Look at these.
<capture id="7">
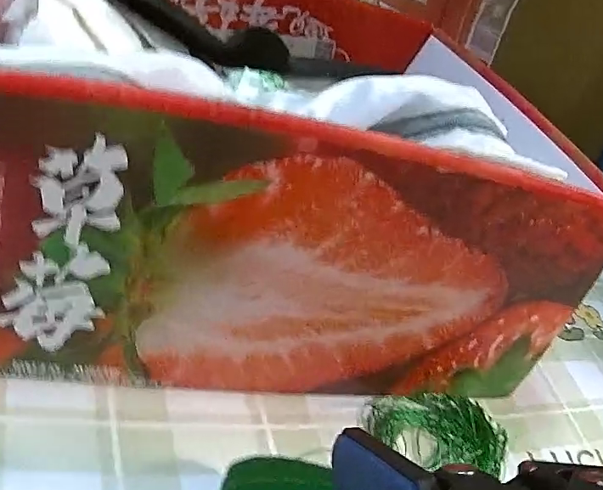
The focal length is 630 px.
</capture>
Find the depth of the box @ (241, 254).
8.3 inches.
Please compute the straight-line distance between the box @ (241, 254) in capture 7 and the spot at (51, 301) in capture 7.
2.6 inches.
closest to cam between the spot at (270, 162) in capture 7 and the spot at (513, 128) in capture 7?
The spot at (270, 162) in capture 7.
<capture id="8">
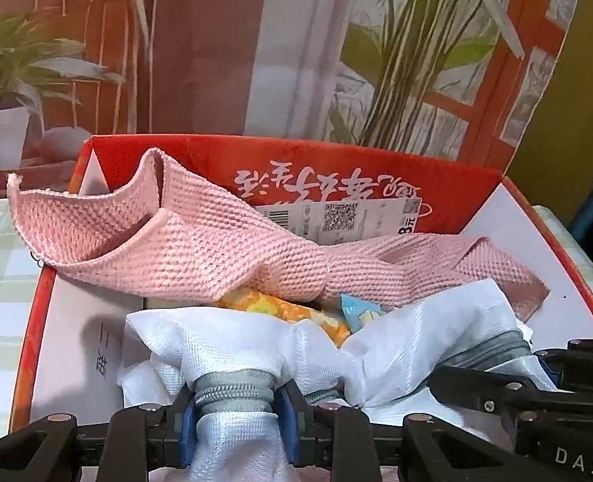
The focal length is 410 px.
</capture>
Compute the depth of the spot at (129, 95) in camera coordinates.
15.8 inches.
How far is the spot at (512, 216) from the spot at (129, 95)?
15.1 inches.
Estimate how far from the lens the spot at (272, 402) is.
5.0 inches.
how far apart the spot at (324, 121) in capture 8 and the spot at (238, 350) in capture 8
14.9 inches.
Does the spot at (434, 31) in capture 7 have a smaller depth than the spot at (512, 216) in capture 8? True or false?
False.
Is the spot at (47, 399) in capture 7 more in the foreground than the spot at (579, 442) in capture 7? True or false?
True.
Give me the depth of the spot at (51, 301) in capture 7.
8.0 inches.
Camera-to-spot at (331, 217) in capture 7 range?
8.3 inches.
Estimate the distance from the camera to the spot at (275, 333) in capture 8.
5.8 inches.
